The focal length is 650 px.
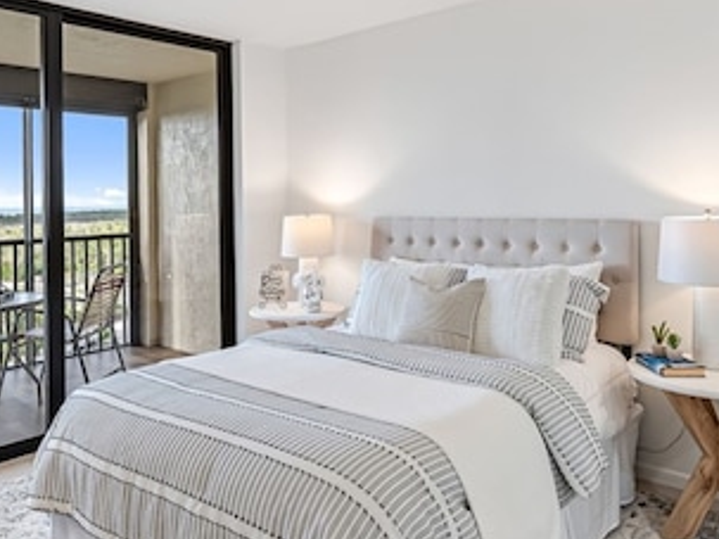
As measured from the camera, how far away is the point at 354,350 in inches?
113

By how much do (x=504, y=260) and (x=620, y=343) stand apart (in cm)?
71

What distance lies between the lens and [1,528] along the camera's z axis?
2904 mm

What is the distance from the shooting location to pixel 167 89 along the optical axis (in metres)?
5.22

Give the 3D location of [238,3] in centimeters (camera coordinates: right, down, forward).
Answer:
(-71, -156, 363)

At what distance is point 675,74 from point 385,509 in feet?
7.96

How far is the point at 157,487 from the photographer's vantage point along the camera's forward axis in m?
2.10

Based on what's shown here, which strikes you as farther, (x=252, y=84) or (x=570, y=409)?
(x=252, y=84)

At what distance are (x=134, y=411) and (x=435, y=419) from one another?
40.6 inches

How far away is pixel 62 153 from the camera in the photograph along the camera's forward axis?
12.1ft

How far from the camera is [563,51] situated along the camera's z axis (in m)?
3.34

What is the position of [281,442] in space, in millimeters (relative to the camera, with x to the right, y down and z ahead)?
(-232, 490, 1986)

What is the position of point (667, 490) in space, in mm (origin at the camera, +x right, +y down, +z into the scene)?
(1419, 992, 3236)

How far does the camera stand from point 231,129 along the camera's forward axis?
4.62 meters

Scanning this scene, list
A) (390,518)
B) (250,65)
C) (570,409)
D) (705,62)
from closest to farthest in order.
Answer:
(390,518) < (570,409) < (705,62) < (250,65)

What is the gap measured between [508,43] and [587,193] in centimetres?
94

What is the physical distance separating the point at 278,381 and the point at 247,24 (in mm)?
2590

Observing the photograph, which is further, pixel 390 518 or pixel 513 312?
pixel 513 312

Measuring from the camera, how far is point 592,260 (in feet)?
10.8

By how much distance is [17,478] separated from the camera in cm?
342

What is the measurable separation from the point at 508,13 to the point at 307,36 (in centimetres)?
153

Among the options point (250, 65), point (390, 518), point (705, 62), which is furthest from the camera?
point (250, 65)

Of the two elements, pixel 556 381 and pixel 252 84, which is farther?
pixel 252 84
